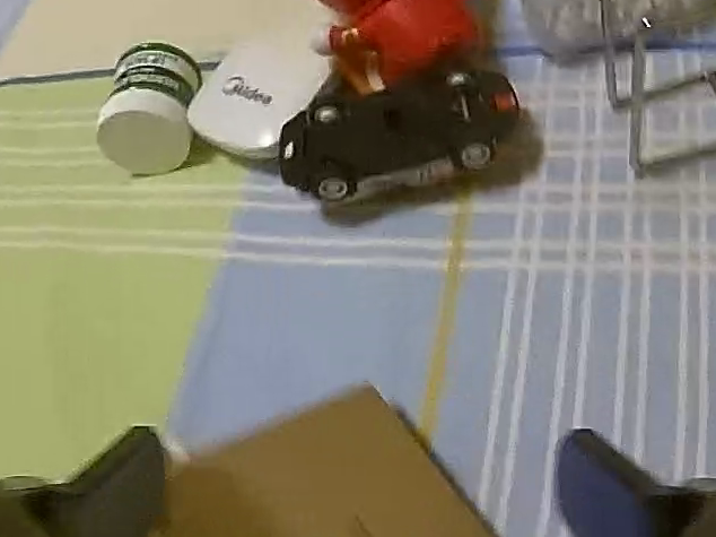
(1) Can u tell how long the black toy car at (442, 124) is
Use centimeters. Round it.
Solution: 6cm
